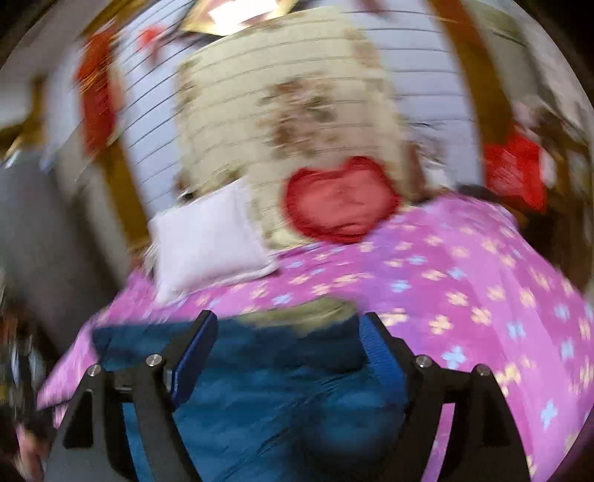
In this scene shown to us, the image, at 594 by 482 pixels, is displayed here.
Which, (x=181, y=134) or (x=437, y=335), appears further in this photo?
(x=181, y=134)

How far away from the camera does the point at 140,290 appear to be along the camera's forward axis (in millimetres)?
758

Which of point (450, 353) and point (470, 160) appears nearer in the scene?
point (450, 353)

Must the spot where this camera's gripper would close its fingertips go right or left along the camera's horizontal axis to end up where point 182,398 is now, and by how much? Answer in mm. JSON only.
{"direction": "left", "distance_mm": 38}

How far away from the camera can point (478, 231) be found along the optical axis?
425mm

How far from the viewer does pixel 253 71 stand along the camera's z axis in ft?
2.122

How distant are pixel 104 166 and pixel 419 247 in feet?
5.346

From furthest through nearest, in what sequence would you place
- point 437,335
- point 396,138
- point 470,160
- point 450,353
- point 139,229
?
point 139,229 → point 470,160 → point 396,138 → point 437,335 → point 450,353

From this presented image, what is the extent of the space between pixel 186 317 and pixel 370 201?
2.233 feet

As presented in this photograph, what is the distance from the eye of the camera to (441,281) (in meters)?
0.372

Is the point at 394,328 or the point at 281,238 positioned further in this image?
the point at 281,238

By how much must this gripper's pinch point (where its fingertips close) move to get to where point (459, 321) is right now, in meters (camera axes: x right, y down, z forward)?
(0.271, 0.072, 0.143)

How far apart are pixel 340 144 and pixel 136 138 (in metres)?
1.070

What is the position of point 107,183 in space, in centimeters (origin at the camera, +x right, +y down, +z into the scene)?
(-112.0, -43.8, 104.6)

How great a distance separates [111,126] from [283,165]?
3.285ft

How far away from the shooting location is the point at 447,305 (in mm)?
313

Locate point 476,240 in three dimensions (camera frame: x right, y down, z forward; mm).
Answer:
(456, -31, 405)

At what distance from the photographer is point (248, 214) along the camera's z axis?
767mm

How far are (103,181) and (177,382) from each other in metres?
1.582

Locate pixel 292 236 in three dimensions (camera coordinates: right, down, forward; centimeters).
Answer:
(2.1, -6.1, 84.5)

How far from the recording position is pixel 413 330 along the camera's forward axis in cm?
29.9

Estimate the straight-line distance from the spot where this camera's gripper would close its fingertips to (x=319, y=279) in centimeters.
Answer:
40.7

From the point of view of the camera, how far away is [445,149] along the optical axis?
744 mm

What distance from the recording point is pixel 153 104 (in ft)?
2.774

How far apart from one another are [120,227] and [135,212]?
7.81 inches

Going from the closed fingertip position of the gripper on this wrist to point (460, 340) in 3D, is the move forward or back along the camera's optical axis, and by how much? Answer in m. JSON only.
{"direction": "forward", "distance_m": 0.113}

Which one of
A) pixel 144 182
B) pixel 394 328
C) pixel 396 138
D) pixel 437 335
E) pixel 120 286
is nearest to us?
pixel 437 335
